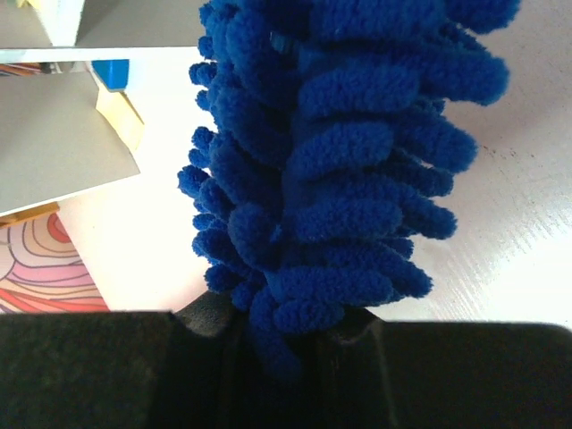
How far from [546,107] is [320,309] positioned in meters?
0.15

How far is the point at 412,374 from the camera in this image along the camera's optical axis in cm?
3.4

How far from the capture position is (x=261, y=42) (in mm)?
67

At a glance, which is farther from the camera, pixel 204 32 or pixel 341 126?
pixel 204 32

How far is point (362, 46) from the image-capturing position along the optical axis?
0.215ft

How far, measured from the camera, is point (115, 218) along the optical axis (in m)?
0.57

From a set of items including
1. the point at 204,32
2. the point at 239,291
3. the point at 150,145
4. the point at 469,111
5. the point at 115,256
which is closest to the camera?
the point at 239,291

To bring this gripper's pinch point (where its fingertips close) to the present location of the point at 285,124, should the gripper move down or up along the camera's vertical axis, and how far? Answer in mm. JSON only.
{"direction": "up", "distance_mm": 38}

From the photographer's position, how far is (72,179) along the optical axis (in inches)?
15.71

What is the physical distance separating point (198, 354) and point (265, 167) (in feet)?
0.15

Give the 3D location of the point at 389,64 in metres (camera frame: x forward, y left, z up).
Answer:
(0.064, -0.019, 0.028)

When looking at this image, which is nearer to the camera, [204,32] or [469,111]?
[469,111]

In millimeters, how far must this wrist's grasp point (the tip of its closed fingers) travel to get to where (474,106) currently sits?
121

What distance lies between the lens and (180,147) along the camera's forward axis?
14.30 inches

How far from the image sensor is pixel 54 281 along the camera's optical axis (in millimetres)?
820

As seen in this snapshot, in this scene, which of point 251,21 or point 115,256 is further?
point 115,256

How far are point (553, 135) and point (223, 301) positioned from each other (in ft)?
0.53

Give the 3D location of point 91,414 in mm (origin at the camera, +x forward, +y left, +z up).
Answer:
(29, 16, -16)

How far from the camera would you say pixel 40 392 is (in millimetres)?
30

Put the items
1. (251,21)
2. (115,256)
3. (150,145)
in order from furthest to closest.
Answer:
1. (115,256)
2. (150,145)
3. (251,21)

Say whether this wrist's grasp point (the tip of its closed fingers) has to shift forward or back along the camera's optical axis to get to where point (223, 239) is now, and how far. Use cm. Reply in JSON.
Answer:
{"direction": "back", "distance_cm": 6.1}

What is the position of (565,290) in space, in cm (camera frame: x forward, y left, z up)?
(17.3, -13.8, -3.6)

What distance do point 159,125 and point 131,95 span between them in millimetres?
57

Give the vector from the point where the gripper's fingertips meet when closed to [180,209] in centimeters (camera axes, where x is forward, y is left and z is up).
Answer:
(26.0, 12.0, 2.7)

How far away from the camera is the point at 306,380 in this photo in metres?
0.08

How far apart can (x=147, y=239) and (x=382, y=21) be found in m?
0.50

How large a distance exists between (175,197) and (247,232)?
1.173 ft
